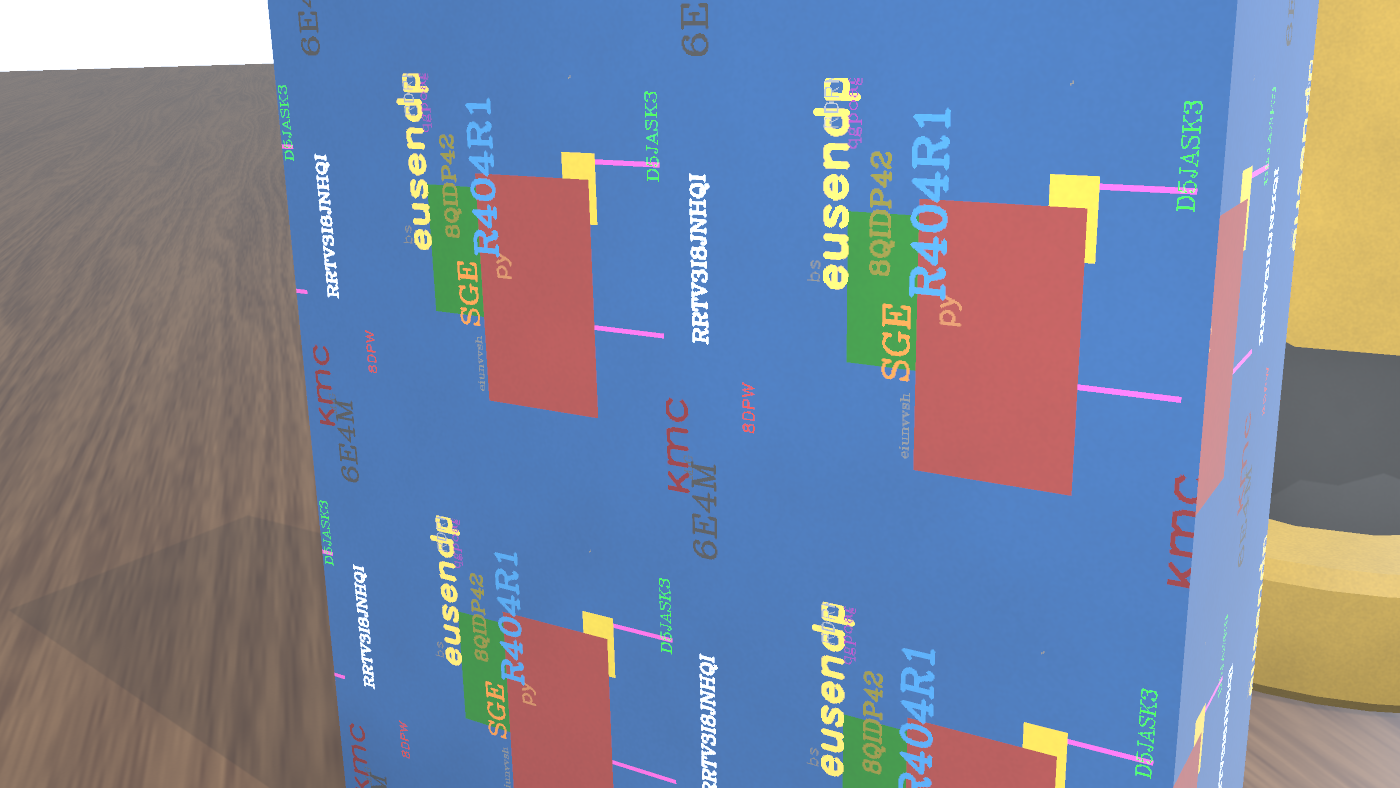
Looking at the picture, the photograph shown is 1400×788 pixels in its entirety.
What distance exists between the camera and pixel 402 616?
0.260 m

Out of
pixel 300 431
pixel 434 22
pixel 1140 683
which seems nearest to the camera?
pixel 1140 683

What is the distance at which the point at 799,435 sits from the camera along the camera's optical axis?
0.205 m

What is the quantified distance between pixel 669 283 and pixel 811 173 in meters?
0.030

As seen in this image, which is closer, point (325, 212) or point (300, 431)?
point (325, 212)

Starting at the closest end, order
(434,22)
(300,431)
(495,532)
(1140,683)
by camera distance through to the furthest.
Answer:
1. (1140,683)
2. (434,22)
3. (495,532)
4. (300,431)

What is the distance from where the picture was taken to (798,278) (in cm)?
19.8

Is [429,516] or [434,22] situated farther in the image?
[429,516]

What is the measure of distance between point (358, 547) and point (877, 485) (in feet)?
0.362

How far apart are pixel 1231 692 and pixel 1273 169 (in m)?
0.083

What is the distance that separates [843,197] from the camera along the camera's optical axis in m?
0.192

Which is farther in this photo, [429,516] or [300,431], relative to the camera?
[300,431]

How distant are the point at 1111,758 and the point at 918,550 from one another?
3.8 cm

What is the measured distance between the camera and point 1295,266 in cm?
31.8

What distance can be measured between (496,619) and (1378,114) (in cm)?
21.7

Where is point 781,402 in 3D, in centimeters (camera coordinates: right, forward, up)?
(1.2, 20.5, -0.1)

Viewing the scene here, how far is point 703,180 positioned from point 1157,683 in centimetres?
9.4

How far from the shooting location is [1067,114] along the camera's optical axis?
0.173 m

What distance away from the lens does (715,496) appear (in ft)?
0.706

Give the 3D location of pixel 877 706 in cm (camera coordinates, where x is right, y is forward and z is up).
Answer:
(2.7, 20.9, -4.7)

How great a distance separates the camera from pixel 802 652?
0.701 feet

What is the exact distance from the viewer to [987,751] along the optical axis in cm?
20.1

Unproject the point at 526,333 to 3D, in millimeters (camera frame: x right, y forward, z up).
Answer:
(-28, 227, 10)
